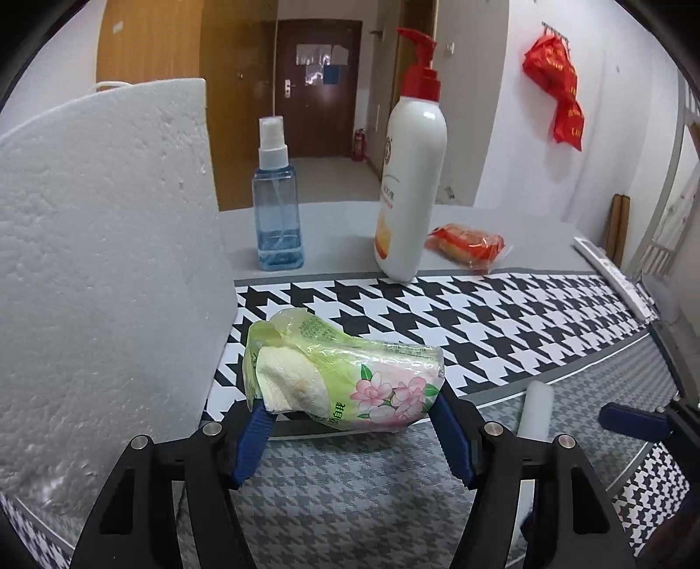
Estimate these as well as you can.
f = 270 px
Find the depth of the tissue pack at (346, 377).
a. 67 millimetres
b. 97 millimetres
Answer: b. 97 millimetres
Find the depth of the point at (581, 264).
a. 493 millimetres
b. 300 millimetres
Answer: b. 300 millimetres
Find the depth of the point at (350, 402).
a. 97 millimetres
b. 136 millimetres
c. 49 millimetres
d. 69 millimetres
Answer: a. 97 millimetres
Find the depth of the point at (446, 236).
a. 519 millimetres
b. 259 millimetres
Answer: b. 259 millimetres
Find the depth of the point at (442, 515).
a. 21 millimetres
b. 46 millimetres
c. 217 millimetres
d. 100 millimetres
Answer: d. 100 millimetres
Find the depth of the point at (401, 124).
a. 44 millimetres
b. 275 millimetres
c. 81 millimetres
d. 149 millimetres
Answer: d. 149 millimetres
